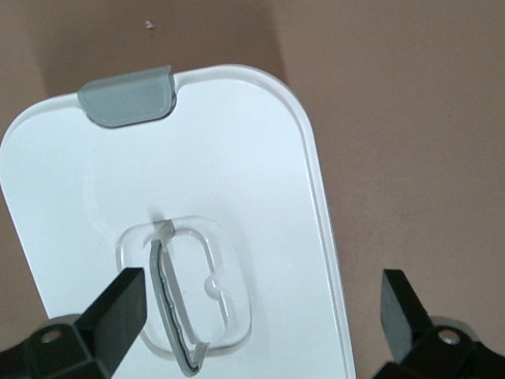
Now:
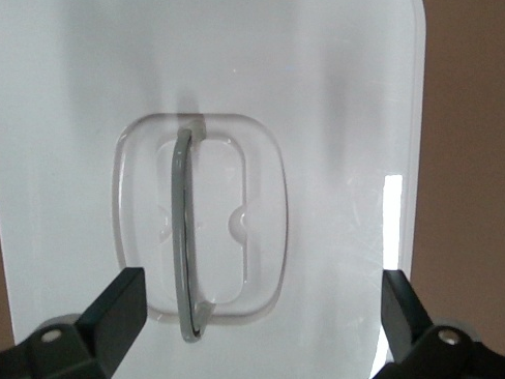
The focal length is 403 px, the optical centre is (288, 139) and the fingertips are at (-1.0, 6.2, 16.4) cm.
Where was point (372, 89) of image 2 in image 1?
[281, 185]
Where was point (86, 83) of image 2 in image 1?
[84, 214]
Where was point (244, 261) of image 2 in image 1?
[222, 310]
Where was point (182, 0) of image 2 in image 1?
[135, 148]
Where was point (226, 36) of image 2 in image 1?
[171, 166]
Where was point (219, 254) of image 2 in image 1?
[204, 310]
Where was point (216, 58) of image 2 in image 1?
[168, 181]
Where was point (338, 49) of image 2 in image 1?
[251, 161]
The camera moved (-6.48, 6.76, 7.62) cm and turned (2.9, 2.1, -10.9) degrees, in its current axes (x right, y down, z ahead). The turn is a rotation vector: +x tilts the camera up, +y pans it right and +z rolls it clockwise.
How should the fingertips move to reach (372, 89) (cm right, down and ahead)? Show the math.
Match in image 1: (281, 185)
Lens distortion: small
With the camera's turn undone = (281, 185) rotated by (-2.9, -2.1, 10.9) degrees = (256, 202)
Disparity in x = 256 − 372 = -116 px
Pixels from centre = 256 − 288 = -32 px
Depth = (focal length × move right − pixels from centre × move ahead) / disparity = (403 × (-6.48) − (-32) × 7.62) / (-116) = (-2611.44 − (-243.84)) / (-116) = -2367.6 / (-116) = 20.4 cm
Right of the camera = (x − centre x) × depth / focal length = (372 − 288) × 20.4 / 403 = 4.3 cm
Down from the camera = (y − centre y) × depth / focal length = (89 − 139) × 20.4 / 403 = -2.5 cm
From the fingertips = (right, down, depth) − fingertips = (4.3, -2.5, 20.4) − (-1.0, 6.2, 16.4) = (5.3, -8.7, 4.0) cm
Between the fingers? no
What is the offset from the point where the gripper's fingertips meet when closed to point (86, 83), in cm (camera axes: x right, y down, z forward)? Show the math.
Match in image 1: (84, 214)
Lens distortion: small
With the camera's turn undone = (84, 214) rotated by (-2.9, -2.1, 10.9) degrees = (50, 194)
Disparity in y = 194 − 83 = 111 px
Pixels from centre = 194 − 139 = 55 px
Depth = (focal length × move down − pixels from centre × move ahead) / disparity = (403 × 6.76 − 55 × 7.62) / 111 = (2724.28 − 419.1) / 111 = 2305.18 / 111 = 20.8 cm
Right of the camera = (x − centre x) × depth / focal length = (86 − 288) × 20.8 / 403 = -10.4 cm
Down from the camera = (y − centre y) × depth / focal length = (83 − 139) × 20.8 / 403 = -2.9 cm
From the fingertips = (right, down, depth) − fingertips = (-10.4, -2.9, 20.8) − (-1.0, 6.2, 16.4) = (-9.4, -9.1, 4.4) cm
Between the fingers? no
